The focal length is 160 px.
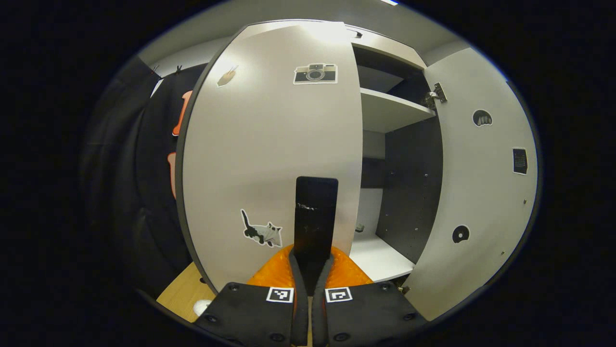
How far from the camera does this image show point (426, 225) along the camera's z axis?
273mm

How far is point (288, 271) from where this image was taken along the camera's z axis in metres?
0.092

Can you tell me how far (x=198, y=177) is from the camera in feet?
0.603

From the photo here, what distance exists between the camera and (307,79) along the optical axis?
0.167 metres

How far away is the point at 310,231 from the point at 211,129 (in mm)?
197

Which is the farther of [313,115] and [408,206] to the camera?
[408,206]

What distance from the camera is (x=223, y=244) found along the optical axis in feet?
0.615

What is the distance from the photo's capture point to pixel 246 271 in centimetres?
18.8

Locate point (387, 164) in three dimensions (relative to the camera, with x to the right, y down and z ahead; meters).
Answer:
(0.288, -0.048, 0.499)

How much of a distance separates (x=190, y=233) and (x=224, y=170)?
0.500 ft

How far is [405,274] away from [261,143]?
1.545 feet

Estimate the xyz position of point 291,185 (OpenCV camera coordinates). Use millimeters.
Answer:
(-18, 12, 173)

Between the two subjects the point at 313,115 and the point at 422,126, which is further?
the point at 422,126

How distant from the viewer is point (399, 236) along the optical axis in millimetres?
369

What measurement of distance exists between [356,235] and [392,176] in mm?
277

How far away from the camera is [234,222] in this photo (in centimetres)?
18.3

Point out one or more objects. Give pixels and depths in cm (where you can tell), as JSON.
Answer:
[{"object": "cat sticker", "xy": [262, 233]}, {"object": "white bottom board", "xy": [380, 255], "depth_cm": 35.6}, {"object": "white shelf", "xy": [392, 111], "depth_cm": 30.0}, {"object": "shoe cabinet", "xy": [389, 159], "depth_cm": 48.5}]
